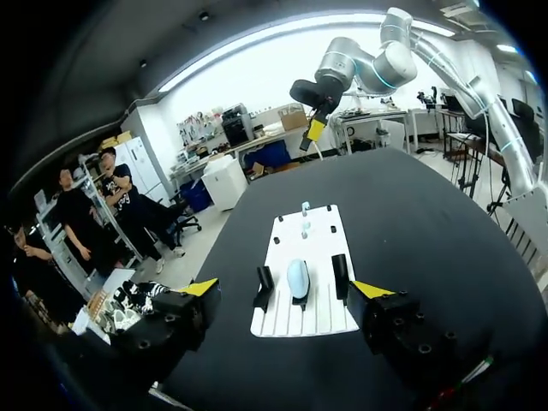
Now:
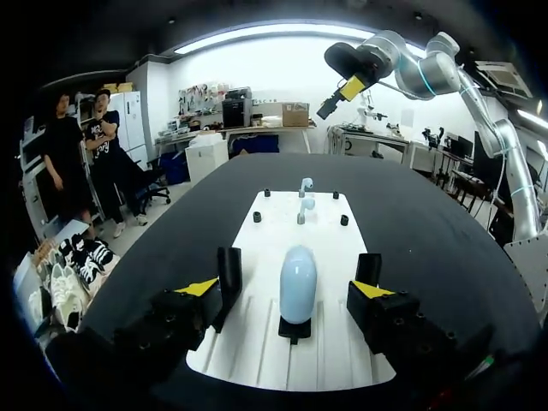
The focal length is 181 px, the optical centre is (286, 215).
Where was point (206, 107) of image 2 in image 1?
[208, 132]
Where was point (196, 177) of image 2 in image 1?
[219, 200]
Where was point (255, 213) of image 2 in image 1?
[275, 238]
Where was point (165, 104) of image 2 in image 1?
[168, 140]
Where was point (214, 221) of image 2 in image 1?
[249, 249]
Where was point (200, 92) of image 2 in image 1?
[197, 120]
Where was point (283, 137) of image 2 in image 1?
[289, 140]
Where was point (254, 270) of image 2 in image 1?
[280, 275]
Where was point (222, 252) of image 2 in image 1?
[259, 270]
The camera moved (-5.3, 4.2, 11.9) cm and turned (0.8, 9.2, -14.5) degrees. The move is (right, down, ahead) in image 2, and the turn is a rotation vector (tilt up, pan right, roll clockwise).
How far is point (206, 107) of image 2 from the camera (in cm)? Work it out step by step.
Match in image 1: (208, 132)
Lens distortion: too large to triangulate
Depth by eye: about 266.5 cm
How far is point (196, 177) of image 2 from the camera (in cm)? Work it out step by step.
Match in image 1: (219, 200)
Lens distortion: too large to triangulate
Depth by eye: about 214.1 cm
